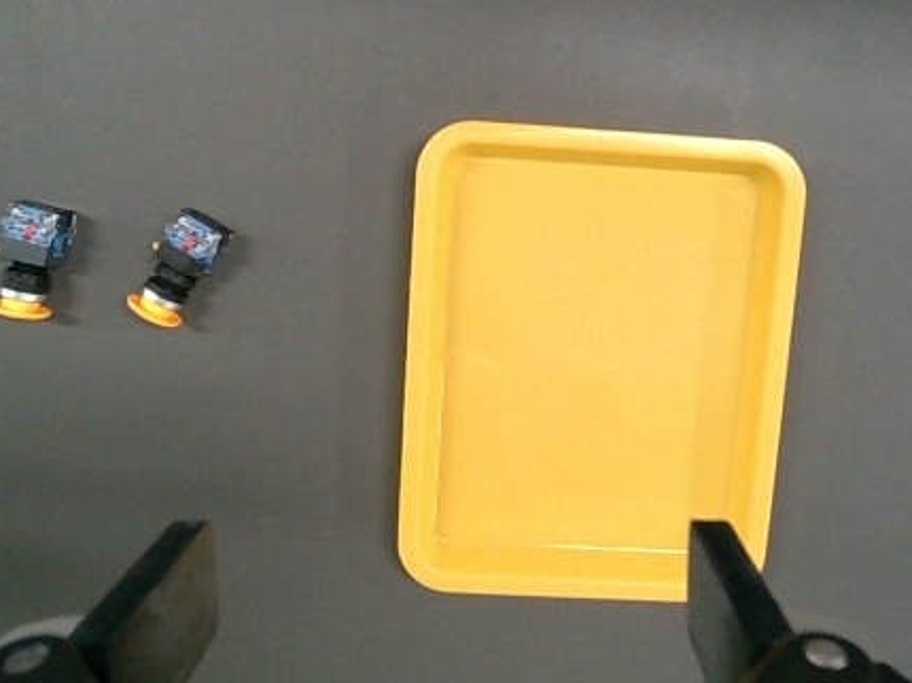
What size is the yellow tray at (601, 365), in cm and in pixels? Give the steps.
Physical span ≈ 33.3 cm
Edge pixels: (581, 596), (615, 132)
Span in the image = sqrt((615 - 581)^2 + (596 - 132)^2) = 465 px
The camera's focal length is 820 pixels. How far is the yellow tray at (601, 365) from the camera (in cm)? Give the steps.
Distance from the camera = focal length * physical span / span in the image = 820 * 33.3 / 465 = 58.7 cm
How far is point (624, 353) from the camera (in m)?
0.595
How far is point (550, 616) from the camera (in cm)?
62.1
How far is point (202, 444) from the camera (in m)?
0.600
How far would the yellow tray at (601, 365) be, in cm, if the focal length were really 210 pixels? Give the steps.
Distance from the camera = focal length * physical span / span in the image = 210 * 33.3 / 465 = 15.0 cm
